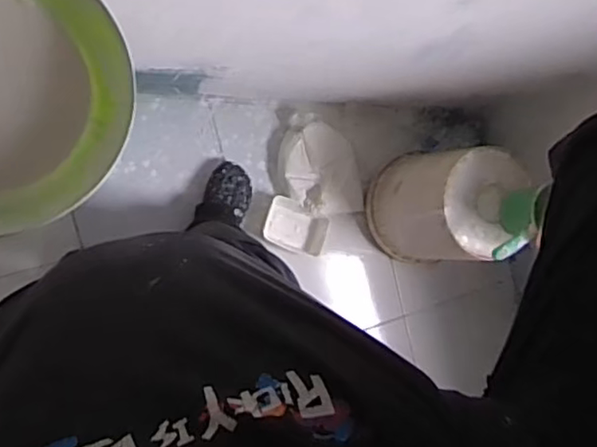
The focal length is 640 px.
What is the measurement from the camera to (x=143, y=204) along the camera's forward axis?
1638 millimetres

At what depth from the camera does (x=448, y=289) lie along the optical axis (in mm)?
1806

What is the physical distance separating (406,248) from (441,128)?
1.264 ft

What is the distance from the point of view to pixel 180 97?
1663 mm

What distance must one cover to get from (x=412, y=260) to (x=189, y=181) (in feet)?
2.236

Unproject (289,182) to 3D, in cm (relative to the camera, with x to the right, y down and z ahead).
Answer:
(-2.4, -11.0, 172.1)

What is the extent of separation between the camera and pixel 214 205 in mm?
1618

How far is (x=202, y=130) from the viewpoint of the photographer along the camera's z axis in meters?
1.684

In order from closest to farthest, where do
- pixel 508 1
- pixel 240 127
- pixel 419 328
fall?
pixel 508 1 → pixel 240 127 → pixel 419 328

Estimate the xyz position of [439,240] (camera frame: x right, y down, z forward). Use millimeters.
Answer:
(381, 45, 1721)

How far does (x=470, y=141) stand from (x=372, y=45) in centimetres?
98.1

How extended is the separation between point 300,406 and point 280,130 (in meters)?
1.500

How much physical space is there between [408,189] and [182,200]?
23.71 inches

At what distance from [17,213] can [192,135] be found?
123.4 cm

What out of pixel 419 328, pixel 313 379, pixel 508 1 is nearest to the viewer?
pixel 313 379

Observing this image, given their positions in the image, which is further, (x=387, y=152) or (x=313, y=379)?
(x=387, y=152)

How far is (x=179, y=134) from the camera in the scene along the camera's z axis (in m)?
1.664

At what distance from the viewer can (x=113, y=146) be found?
480 mm

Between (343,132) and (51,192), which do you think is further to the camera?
(343,132)

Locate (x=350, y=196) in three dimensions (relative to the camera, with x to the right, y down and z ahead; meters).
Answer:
(0.147, -0.077, 1.804)

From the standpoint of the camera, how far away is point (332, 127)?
180.8cm

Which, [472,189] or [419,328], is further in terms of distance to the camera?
[419,328]

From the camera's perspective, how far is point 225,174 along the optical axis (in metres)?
1.672
